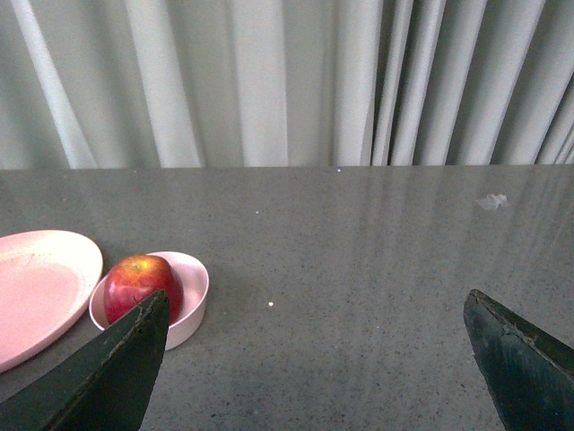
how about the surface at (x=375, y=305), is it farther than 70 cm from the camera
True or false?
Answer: false
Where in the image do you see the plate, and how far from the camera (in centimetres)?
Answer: (x=40, y=291), 43.1 cm
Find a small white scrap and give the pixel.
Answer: (x=492, y=202)
